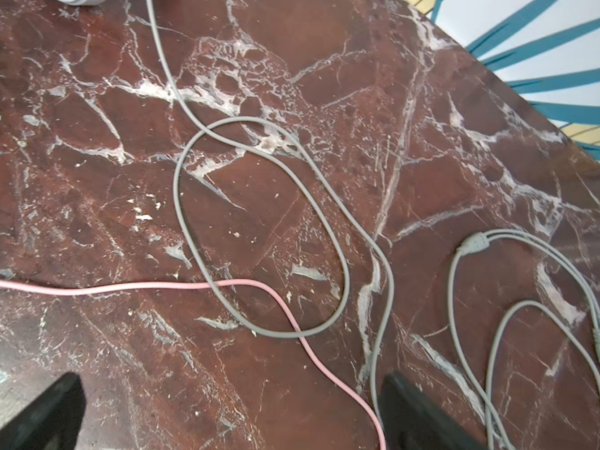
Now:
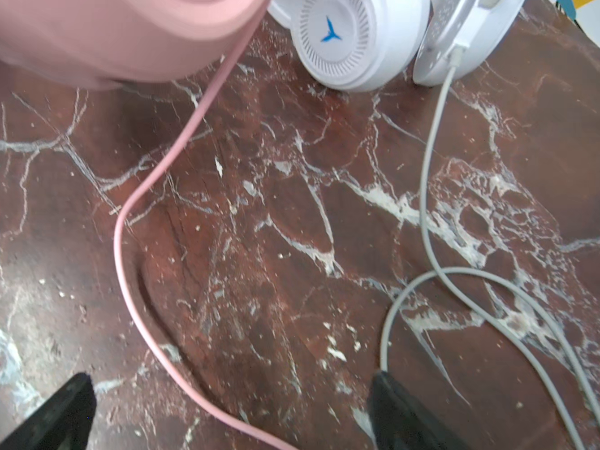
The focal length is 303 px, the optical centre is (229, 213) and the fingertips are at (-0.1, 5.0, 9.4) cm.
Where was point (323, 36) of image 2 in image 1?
out of view
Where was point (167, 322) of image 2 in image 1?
out of view
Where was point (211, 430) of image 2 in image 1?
[59, 310]
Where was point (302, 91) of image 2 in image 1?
[55, 16]
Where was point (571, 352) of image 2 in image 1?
[303, 149]
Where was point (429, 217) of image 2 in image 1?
[192, 91]
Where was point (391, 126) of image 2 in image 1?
[145, 25]
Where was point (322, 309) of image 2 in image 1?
[124, 191]
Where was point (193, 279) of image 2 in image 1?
[4, 213]
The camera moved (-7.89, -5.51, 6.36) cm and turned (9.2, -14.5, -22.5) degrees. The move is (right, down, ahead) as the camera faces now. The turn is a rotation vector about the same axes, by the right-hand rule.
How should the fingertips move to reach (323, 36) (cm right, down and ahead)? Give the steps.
Match in image 1: out of view, so can't triangulate
Depth ≈ 21.7 cm
Right of the camera ≈ 6.7 cm
Down from the camera ≈ -11.9 cm
From the fingertips = (right, down, depth) - fingertips = (6.7, -11.9, 21.7) - (-0.1, 5.0, 9.4) = (6.8, -16.9, 12.3) cm
Would closing now pinch that exact spot? no
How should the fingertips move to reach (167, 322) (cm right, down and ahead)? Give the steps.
Match in image 1: out of view, so can't triangulate
Depth ≈ 19.0 cm
Right of the camera ≈ -3.9 cm
Down from the camera ≈ 6.4 cm
From the fingertips = (right, down, depth) - fingertips = (-3.9, 6.4, 19.0) - (-0.1, 5.0, 9.4) = (-3.8, 1.4, 9.6) cm
Would closing now pinch that exact spot? no
